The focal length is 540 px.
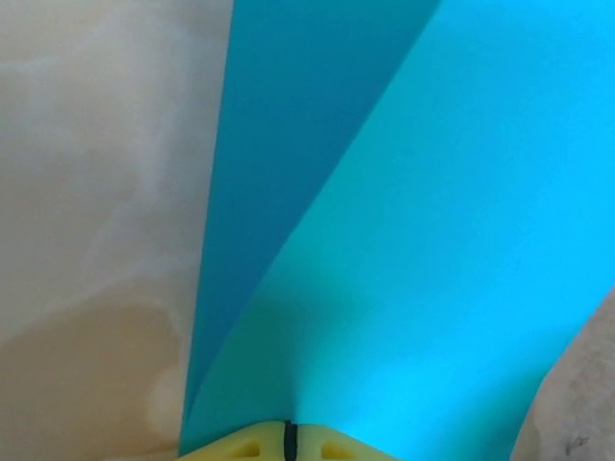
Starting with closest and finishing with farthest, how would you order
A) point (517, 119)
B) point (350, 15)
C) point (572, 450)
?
point (350, 15) < point (517, 119) < point (572, 450)

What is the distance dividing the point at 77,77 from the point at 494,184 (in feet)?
0.249

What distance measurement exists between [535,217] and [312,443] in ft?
0.228

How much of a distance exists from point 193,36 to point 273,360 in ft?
0.161

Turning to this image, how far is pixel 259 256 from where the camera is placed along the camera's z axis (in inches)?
3.12

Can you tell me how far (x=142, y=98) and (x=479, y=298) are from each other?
7.9 cm

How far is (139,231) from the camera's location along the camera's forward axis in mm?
70

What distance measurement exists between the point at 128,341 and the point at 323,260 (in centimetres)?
3.2

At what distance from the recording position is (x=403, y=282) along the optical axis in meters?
0.098

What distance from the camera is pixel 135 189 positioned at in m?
0.068

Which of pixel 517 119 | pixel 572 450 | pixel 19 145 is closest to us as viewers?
pixel 19 145

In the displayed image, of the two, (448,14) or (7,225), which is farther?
(448,14)

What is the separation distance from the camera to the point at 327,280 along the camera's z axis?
8.7 centimetres

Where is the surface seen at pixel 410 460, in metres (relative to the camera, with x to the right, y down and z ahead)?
(0.022, 0.050, 0.116)

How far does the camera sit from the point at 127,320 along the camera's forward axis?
2.81 inches

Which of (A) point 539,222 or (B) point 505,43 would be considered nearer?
(B) point 505,43

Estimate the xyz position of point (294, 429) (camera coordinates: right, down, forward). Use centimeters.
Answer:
(-0.2, 3.2, 8.6)

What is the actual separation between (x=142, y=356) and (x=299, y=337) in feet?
0.084

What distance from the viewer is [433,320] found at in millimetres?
106

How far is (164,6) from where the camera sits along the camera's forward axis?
66mm

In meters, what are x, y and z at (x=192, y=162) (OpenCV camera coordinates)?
(-0.015, -0.009, 0.072)

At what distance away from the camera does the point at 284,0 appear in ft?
0.243

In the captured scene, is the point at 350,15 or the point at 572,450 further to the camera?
the point at 572,450
